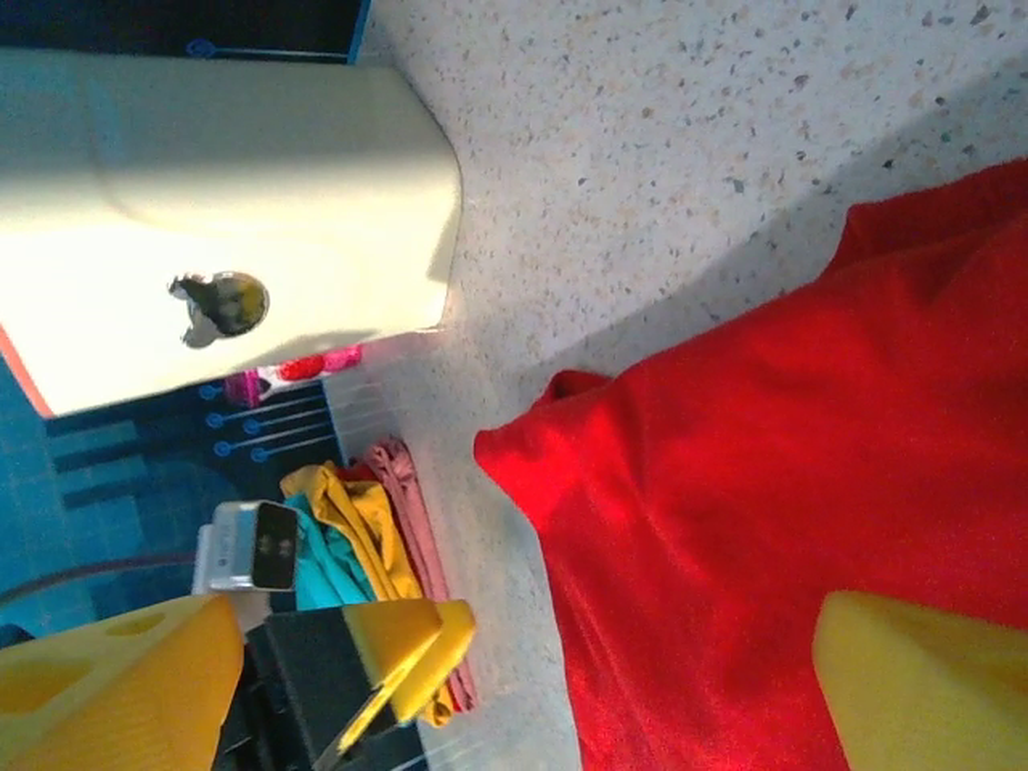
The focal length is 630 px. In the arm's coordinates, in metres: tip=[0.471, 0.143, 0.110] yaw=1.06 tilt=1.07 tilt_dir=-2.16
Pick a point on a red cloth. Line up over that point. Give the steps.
Red cloth: pixel (829, 442)
Spot straight below the gripper: (865, 487)
Gap right in the image ≈ -0.008 m
Gap up in the image ≈ 0.007 m
Image right, in the arm's axes = (cos(yaw), sin(yaw)) = (cos(1.06), sin(1.06)) = (0.489, 0.872)
Image up, in the arm's axes = (-sin(yaw), cos(yaw)) = (-0.872, 0.489)
Move = gap right × image right + gap up × image up = -0.008 × (0.489, 0.872) + 0.007 × (-0.872, 0.489) = (-0.010, -0.004) m
Target = tip + move = (0.471, 0.143) + (-0.010, -0.004) = (0.461, 0.139) m
Distance to move = √((-0.010)² + (-0.004)²) = 0.011 m
Lined up to begin with (within 0.02 m)? 0.011 < 0.02, so yes
